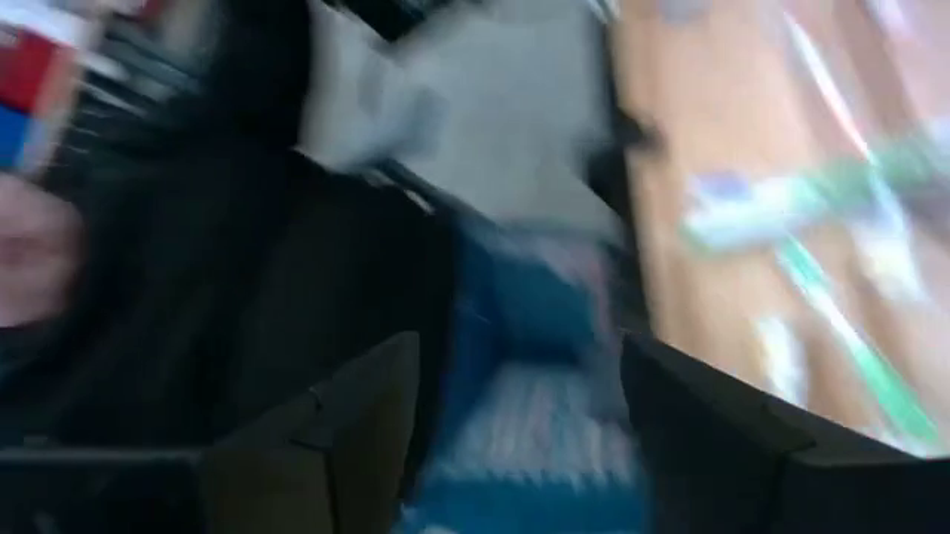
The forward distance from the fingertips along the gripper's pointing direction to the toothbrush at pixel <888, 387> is 0.085 m.
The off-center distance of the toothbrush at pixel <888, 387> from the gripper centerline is 0.173 m right.
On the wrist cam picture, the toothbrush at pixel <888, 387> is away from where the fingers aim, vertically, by 0.069 m down.
